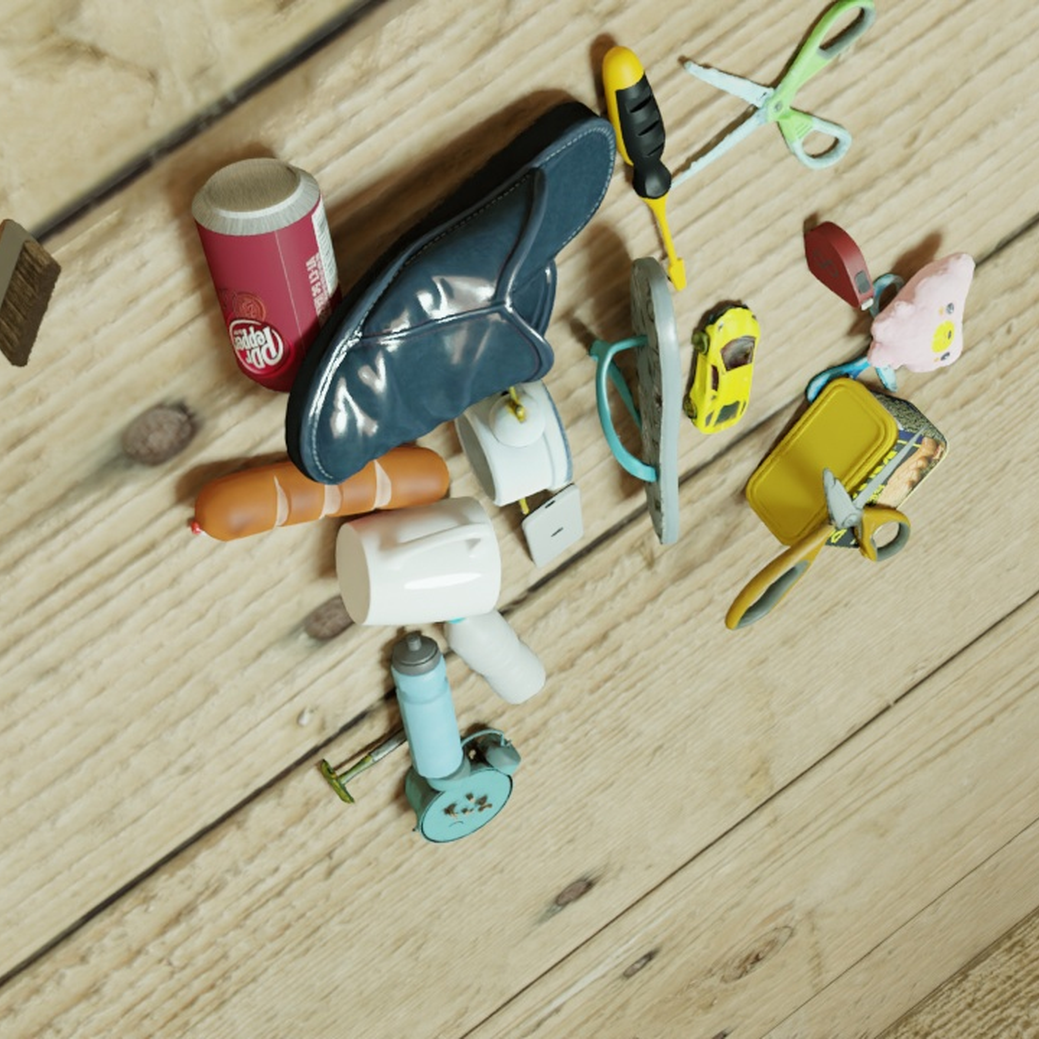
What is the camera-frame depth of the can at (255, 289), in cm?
68.8
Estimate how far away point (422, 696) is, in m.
0.982
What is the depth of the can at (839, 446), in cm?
108.9
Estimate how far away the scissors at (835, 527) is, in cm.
105.5
